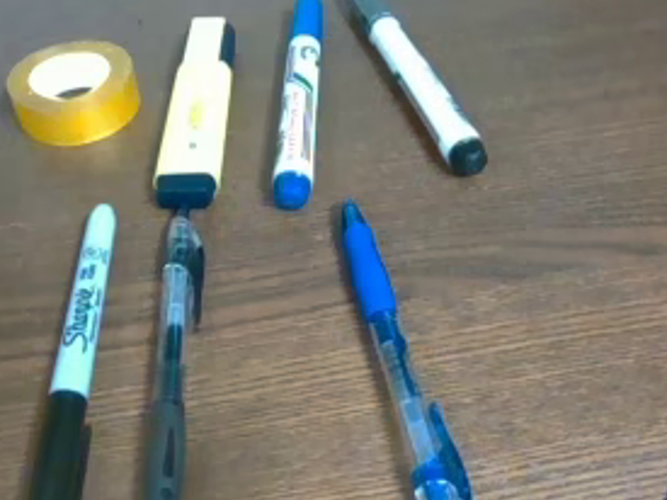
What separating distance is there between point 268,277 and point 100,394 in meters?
0.072

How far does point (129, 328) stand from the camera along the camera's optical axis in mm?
273

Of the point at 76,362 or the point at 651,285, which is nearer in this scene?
the point at 76,362

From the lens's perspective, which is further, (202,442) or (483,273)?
(483,273)

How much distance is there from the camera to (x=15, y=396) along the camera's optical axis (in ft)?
0.837

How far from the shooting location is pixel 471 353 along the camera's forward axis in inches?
10.47

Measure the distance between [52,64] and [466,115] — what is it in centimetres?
18.9

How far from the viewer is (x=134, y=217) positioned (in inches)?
12.18

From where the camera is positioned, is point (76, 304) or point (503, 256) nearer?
point (76, 304)

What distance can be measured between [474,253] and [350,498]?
0.347 ft

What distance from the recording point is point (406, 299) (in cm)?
28.1

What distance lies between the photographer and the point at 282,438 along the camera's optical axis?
0.245 m

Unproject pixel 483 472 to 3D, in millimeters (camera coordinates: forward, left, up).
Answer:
(237, -44, -66)

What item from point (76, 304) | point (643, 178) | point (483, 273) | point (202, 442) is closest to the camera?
point (202, 442)

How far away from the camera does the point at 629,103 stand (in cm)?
35.1

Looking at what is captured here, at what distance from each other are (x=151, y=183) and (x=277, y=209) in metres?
0.056

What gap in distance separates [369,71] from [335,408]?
0.589 feet

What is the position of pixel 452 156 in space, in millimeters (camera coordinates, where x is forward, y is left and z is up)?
(316, -47, 37)

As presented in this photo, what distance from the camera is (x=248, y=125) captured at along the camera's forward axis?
345 millimetres

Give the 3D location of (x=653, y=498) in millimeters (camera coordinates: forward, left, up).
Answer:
(232, -91, -71)

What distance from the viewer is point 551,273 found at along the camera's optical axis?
0.288 meters

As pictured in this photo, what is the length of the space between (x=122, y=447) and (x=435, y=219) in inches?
5.62

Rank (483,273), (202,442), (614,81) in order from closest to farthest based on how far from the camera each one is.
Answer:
1. (202,442)
2. (483,273)
3. (614,81)
